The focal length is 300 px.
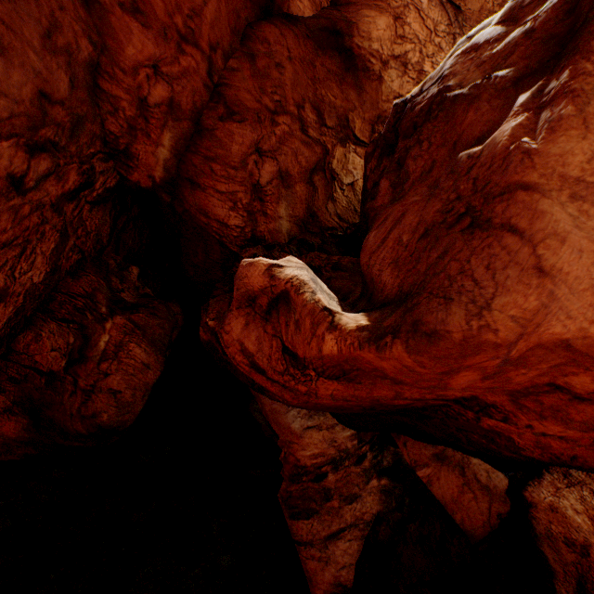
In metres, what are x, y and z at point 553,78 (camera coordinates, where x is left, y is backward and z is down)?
(-3.48, -4.03, -2.96)

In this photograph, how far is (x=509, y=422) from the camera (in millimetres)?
5969

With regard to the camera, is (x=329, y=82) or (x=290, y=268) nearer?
(x=290, y=268)

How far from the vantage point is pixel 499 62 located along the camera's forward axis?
519cm

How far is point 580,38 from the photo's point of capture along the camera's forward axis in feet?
12.8

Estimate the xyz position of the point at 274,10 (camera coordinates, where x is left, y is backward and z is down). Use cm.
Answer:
(91, -1195, -1152)

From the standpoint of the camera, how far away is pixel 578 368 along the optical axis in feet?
13.7

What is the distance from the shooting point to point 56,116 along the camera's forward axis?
9672 mm

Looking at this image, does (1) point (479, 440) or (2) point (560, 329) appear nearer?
(2) point (560, 329)

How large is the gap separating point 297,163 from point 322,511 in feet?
45.0

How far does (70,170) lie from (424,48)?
15495 millimetres

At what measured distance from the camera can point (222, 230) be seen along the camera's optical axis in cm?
1334

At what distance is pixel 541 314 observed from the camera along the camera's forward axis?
11.0 feet

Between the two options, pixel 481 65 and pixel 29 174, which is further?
pixel 29 174

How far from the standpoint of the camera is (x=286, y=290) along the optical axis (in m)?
5.64

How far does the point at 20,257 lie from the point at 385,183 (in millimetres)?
12398

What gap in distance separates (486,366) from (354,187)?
1185 cm

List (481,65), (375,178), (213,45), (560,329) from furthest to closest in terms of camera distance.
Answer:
(213,45) > (375,178) > (481,65) > (560,329)

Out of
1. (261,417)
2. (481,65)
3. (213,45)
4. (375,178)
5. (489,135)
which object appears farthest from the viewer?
(261,417)

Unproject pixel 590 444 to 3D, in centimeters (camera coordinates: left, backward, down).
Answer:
(-583, -589, 292)

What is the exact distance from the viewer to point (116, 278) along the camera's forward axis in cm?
1499

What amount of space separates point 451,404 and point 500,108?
5.68m

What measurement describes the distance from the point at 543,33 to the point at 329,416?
12.2m
